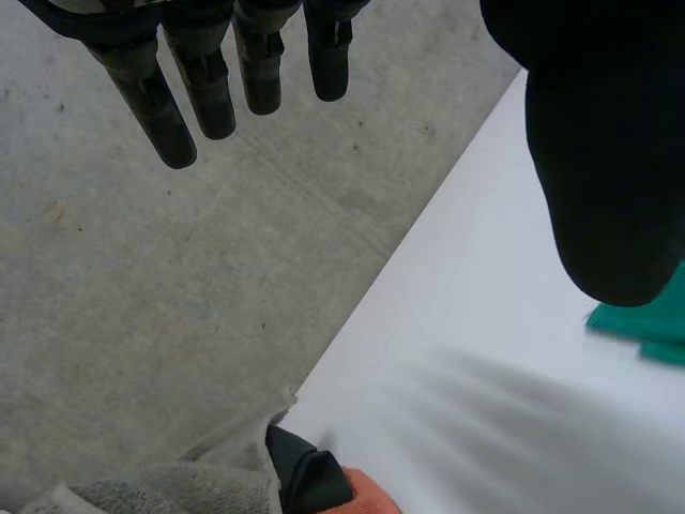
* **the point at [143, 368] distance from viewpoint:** 57.1 cm
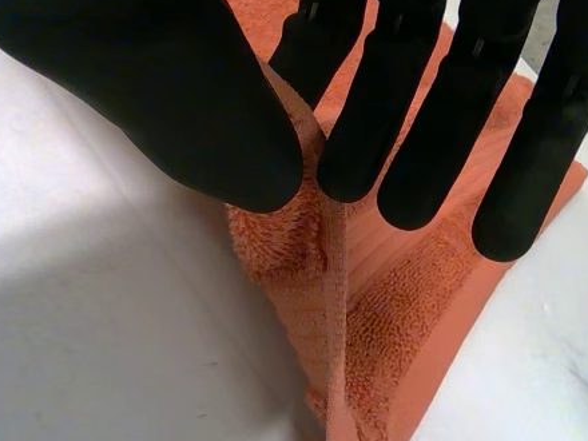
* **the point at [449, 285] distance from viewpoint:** 22.3 cm
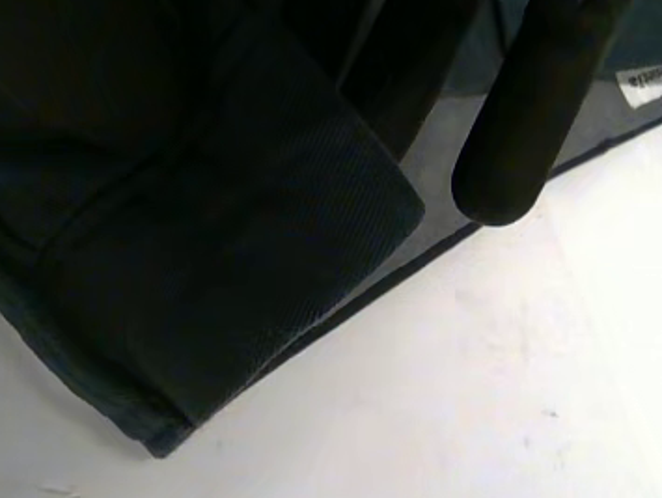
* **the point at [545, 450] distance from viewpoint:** 21.4 cm
